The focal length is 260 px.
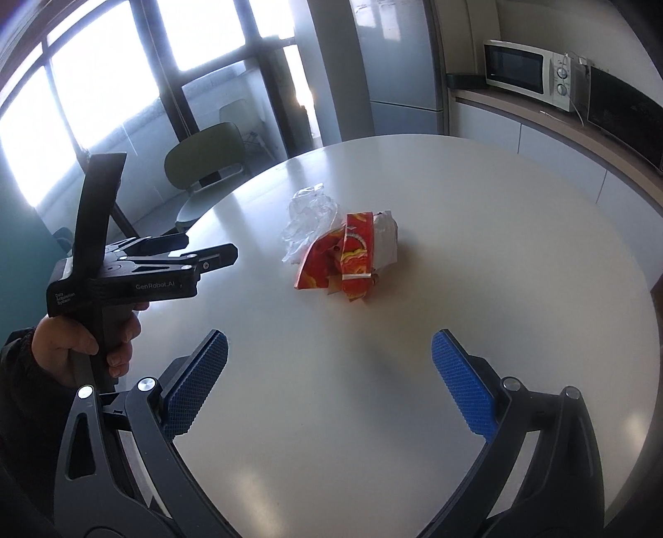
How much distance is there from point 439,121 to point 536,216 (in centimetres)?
93.2

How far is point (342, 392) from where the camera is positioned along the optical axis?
0.18 meters

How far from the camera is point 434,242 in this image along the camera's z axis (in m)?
0.27

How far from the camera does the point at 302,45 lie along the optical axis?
1.20 meters

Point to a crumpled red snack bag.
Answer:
(346,259)

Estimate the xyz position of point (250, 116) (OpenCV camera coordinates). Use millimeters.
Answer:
(-684, -1272, 1874)

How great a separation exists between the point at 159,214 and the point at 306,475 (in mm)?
2542

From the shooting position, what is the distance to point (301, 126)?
1.77m

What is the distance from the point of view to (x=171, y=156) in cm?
110.1

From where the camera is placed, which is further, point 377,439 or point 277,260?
point 277,260

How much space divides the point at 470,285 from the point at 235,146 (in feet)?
4.20

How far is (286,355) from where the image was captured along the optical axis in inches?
8.58

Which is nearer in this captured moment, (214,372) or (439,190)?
(214,372)

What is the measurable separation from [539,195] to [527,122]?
655 millimetres

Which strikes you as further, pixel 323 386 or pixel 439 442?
pixel 323 386

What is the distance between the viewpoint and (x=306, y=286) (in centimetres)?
23.5

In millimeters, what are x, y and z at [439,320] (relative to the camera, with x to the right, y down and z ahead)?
(97, 51, 208)

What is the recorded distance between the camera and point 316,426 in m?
0.17
